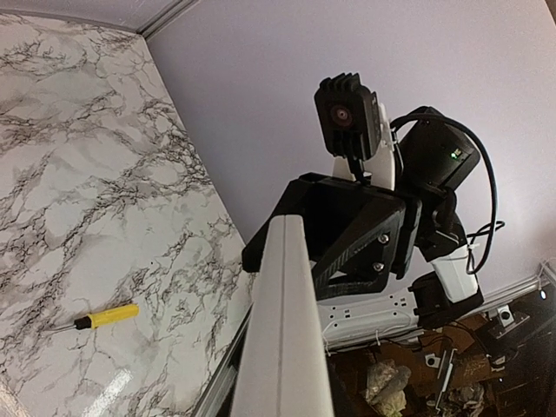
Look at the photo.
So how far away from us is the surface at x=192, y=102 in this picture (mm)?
655 millimeters
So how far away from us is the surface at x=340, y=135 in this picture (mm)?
183 millimeters
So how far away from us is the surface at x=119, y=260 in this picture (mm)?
373 millimeters
